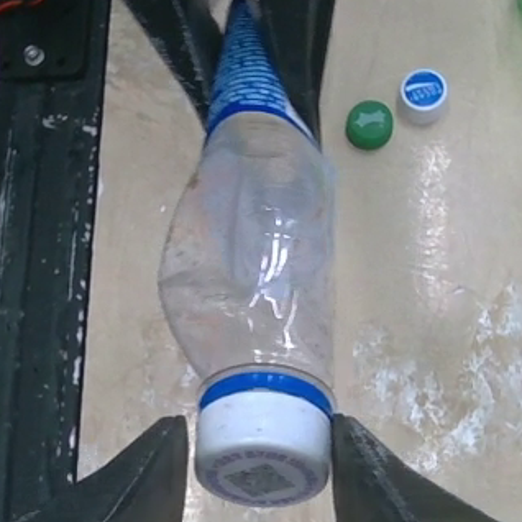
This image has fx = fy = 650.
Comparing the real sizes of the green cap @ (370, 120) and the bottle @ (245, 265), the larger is the bottle.
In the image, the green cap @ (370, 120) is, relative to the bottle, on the right.
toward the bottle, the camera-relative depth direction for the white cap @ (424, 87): closer
